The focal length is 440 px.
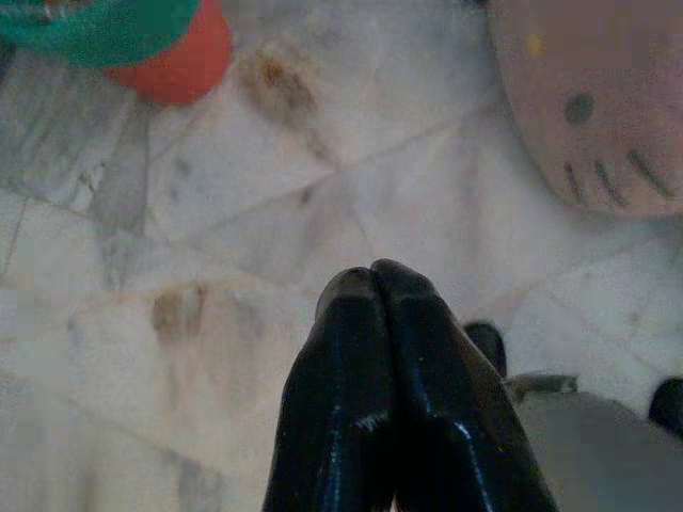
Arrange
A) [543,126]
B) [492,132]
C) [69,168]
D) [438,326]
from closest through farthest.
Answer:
[438,326], [543,126], [492,132], [69,168]

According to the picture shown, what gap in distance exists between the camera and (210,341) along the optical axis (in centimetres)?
72.5

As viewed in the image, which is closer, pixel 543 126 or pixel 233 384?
pixel 543 126

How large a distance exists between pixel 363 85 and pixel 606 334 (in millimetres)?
524

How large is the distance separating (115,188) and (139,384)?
355mm

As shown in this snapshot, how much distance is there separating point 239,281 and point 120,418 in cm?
32.8

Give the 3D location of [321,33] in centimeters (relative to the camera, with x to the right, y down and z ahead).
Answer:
(-4.0, -36.8, 71.9)

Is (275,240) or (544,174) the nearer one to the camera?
(544,174)

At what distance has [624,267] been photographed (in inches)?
24.23

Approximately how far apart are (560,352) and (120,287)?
0.73 meters

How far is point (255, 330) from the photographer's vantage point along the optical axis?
0.71 meters

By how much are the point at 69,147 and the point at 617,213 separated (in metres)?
0.93

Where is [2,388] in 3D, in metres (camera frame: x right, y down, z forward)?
(-0.650, 0.254, 0.815)

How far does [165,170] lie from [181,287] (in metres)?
0.21

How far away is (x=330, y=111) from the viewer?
708 mm

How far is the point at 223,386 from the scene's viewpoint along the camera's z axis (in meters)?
0.71

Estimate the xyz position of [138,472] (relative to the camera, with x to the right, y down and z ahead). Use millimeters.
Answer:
(-356, 373, 738)

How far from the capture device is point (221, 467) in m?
0.71

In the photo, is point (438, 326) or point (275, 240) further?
point (275, 240)

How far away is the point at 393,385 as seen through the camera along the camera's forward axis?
6.1 centimetres

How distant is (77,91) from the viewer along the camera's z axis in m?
0.82

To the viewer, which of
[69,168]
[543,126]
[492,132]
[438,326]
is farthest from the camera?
[69,168]

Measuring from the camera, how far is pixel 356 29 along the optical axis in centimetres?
70.8
